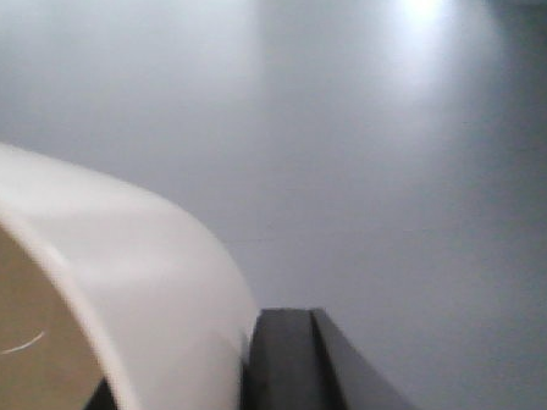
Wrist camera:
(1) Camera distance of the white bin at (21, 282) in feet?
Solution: 0.5
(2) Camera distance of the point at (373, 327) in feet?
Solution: 4.1
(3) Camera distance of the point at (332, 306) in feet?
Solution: 4.3
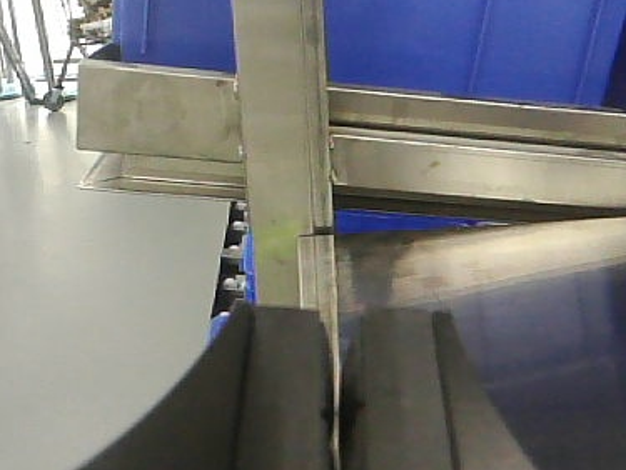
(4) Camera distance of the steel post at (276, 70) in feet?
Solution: 1.9
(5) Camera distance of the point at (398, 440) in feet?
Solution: 0.3
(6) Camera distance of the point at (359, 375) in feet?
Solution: 0.3
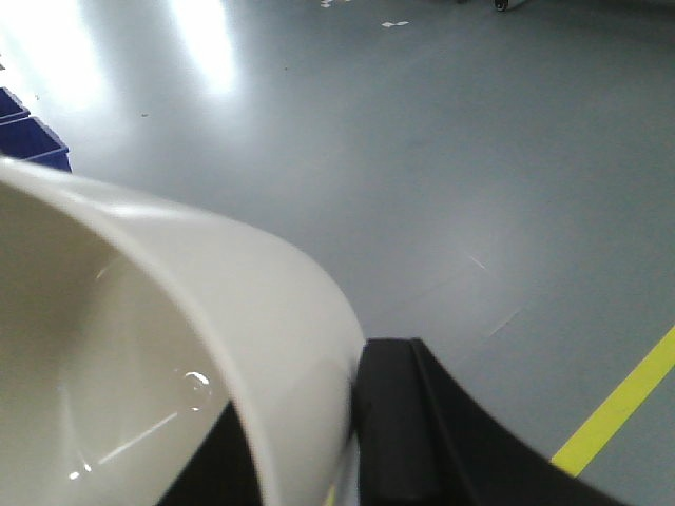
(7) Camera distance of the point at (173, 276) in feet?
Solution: 0.3
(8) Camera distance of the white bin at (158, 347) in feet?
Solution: 0.5
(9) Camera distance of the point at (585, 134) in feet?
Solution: 5.8
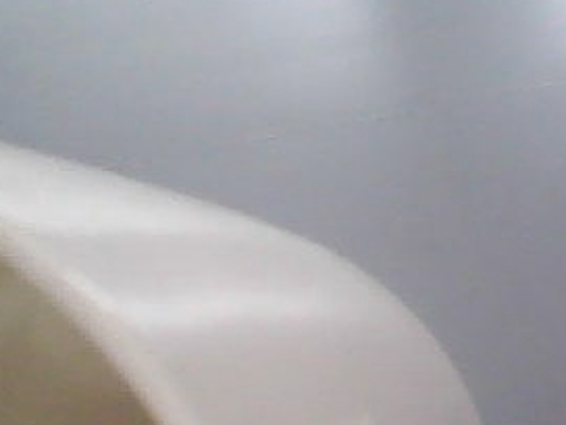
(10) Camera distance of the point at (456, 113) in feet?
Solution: 5.8
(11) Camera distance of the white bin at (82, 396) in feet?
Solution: 0.6
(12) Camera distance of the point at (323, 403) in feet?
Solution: 0.3
